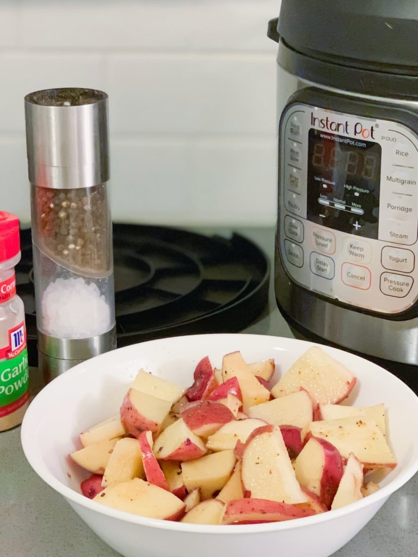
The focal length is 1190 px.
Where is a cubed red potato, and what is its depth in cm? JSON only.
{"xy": [261, 511], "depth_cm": 56.5}
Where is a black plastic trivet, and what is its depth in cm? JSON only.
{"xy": [170, 284], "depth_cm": 89.5}
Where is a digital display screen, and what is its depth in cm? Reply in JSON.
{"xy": [343, 183], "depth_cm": 67.4}
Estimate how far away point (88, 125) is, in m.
0.681
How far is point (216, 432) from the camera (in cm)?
63.1
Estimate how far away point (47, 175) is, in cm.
69.0
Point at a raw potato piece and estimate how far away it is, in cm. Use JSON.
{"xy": [142, 500], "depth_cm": 58.6}
